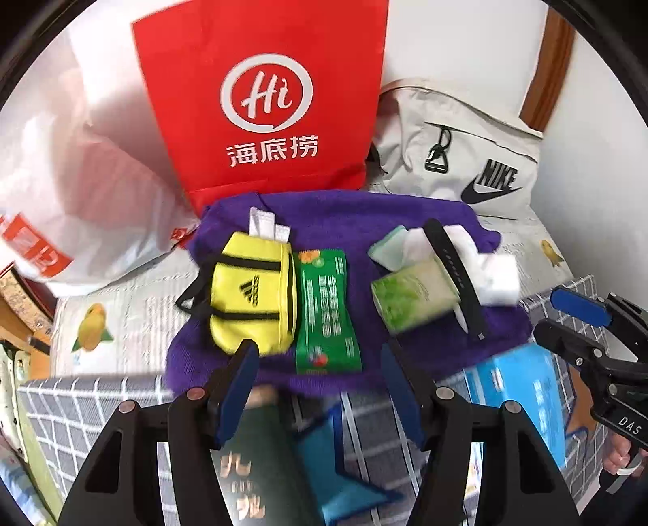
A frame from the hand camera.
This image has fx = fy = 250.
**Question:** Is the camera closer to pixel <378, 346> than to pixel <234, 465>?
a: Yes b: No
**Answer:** b: No

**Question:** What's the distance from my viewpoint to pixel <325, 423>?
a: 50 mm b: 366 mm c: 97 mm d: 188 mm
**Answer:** d: 188 mm

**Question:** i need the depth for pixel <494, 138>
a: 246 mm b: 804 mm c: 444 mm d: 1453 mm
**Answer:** a: 246 mm

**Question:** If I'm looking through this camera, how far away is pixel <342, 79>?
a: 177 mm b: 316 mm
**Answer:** a: 177 mm

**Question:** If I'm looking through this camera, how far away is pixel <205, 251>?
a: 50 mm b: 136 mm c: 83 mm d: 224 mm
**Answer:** d: 224 mm

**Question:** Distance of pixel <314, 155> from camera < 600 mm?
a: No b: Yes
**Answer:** b: Yes

